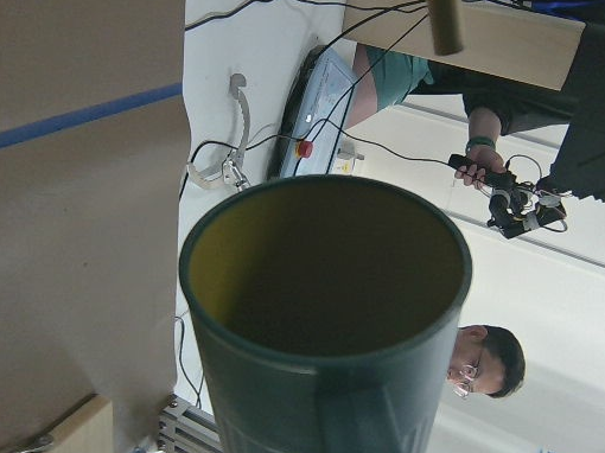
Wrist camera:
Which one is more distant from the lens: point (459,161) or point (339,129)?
The farther one is point (459,161).
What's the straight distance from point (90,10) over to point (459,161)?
Just about 105.3 cm.
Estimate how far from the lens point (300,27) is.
I'd say 87.2 cm.
